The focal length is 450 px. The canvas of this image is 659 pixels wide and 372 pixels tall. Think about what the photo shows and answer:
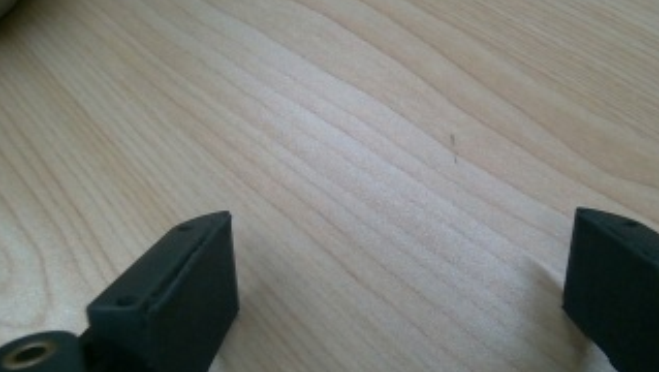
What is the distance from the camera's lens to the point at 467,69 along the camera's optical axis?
0.137 meters

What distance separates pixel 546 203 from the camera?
4.38 inches

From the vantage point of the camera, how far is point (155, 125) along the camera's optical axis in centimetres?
13.2

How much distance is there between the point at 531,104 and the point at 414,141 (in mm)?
38

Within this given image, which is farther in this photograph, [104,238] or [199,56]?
[199,56]

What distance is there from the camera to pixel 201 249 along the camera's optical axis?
2.94 inches

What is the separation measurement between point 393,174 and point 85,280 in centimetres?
7.9

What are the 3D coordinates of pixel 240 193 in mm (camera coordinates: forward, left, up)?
(119, 23, -2)

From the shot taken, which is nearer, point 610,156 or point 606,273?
point 606,273

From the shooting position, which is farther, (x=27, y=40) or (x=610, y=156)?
(x=27, y=40)

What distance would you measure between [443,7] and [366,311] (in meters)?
0.108

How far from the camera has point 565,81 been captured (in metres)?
0.133

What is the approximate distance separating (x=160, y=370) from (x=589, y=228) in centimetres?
7.3

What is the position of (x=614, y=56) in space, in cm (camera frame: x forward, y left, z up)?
(13.7, -9.1, 4.1)

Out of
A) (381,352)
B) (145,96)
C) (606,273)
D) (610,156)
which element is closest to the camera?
(606,273)

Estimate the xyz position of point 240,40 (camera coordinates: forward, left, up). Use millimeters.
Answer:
(149, 28, 47)

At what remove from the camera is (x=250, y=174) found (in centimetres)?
12.1

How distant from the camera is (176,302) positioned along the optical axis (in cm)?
6.5

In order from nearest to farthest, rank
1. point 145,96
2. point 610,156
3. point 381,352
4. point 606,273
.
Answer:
point 606,273, point 381,352, point 610,156, point 145,96

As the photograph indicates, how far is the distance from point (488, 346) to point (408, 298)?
0.066ft

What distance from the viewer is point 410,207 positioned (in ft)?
0.371

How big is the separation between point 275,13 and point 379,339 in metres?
0.113

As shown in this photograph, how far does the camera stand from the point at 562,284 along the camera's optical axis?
10.0 cm
